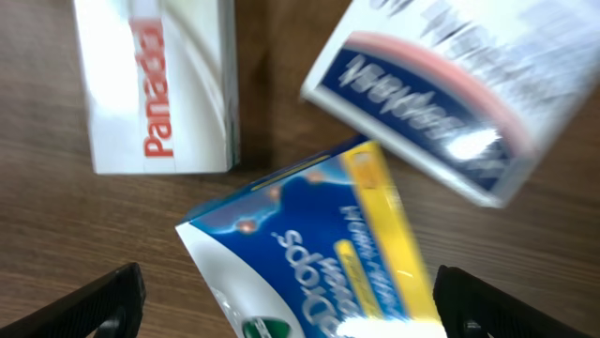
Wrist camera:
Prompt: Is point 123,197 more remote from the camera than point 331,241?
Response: Yes

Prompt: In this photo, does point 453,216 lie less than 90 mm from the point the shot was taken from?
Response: No

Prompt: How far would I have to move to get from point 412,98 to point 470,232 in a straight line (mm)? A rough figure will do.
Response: approx 82 mm

